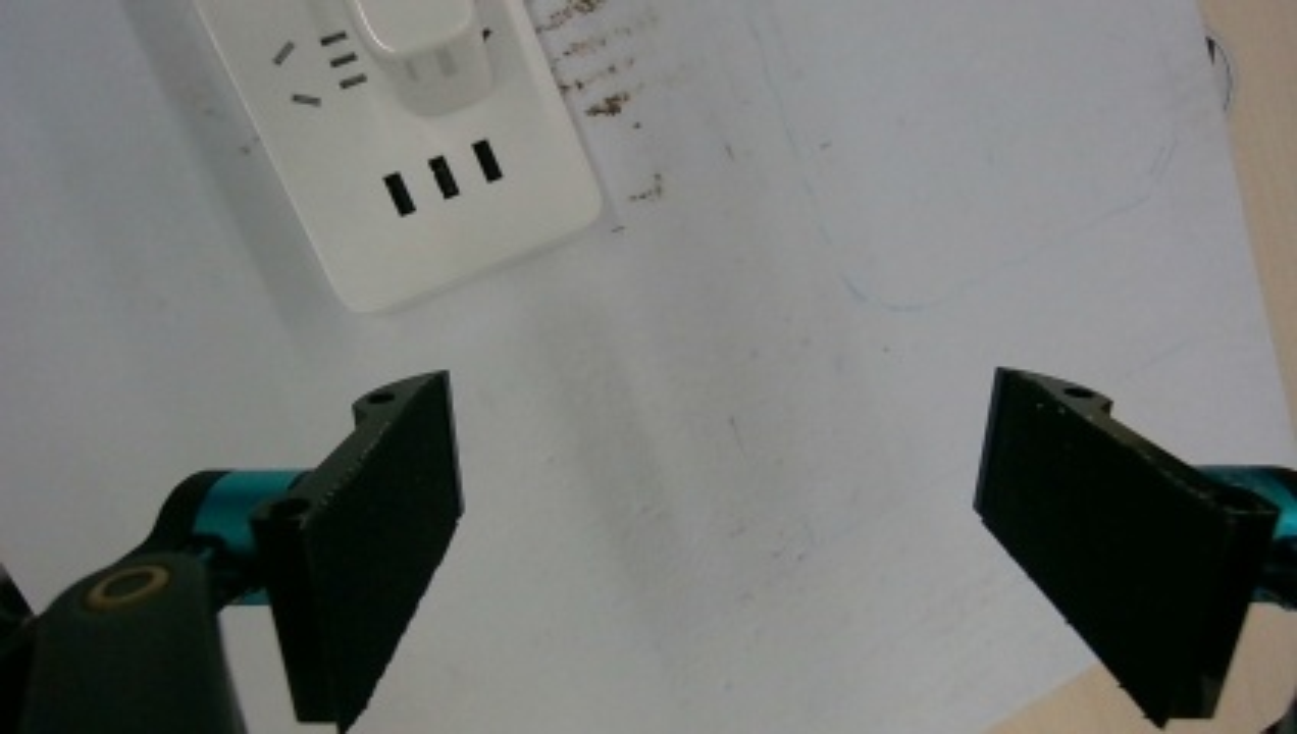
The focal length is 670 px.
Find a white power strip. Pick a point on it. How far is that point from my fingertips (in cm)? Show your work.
Where the fingertips would meet: at (700, 405), depth ≈ 11.2 cm
White power strip: at (399, 90), depth ≈ 19.3 cm
Ahead = object depth - fingertip depth = 19.3 - 11.2 = 8.1 cm
Right of the fingertips ≈ -8.1 cm
Down from the fingertips ≈ -8.7 cm
Straight-line distance = sqrt(ahead^2 + right^2 + down^2) = sqrt(8.1^2 + (-8.1)^2 + (-8.7)^2) = 14.4 cm
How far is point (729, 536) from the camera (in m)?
0.256
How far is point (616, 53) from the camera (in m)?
0.234
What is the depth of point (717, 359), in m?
0.251
